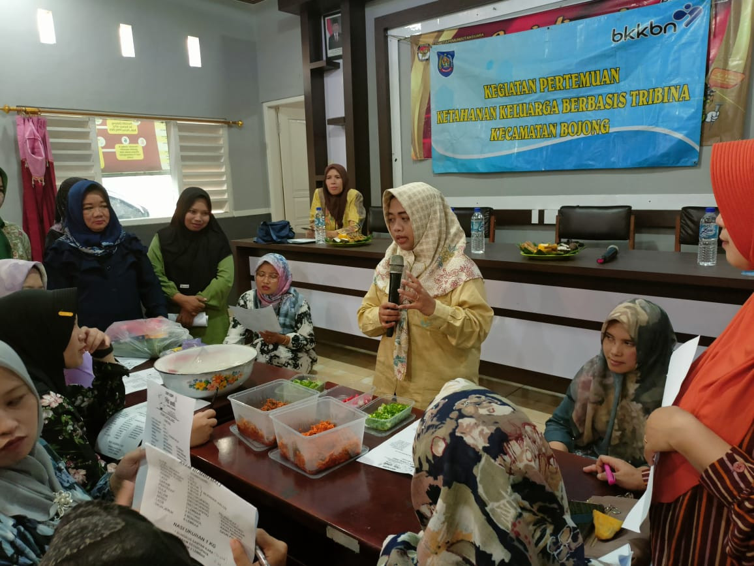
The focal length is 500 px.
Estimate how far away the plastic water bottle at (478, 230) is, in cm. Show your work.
Opposite edges: (478, 207), (477, 254)
True size ~ 31.7 cm
Size in pixels = sqrt((478 - 477)**2 + (254 - 207)**2) = 47 px
Distance from the camera = focal length * true size / size in pixels = 500 * 31.7 / 47 = 337.2 cm
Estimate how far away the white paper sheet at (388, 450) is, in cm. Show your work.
Opposite edges: (357, 460), (413, 460)
True size ~ 13.8 cm
Size in pixels = 413 - 357 = 56 px
Distance from the camera = focal length * true size / size in pixels = 500 * 13.8 / 56 = 123.2 cm
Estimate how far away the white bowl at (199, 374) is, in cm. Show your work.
Opposite edges: (160, 377), (256, 355)
True size ~ 31.3 cm
Size in pixels = sqrt((256 - 160)**2 + (377 - 355)**2) = 98 px
Distance from the camera = focal length * true size / size in pixels = 500 * 31.3 / 98 = 159.7 cm
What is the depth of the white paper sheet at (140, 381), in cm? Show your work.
Opposite edges: (124, 385), (160, 375)
True size ~ 13.1 cm
Size in pixels = sqrt((160 - 124)**2 + (385 - 375)**2) = 37 px
Distance from the camera = focal length * true size / size in pixels = 500 * 13.1 / 37 = 177.0 cm
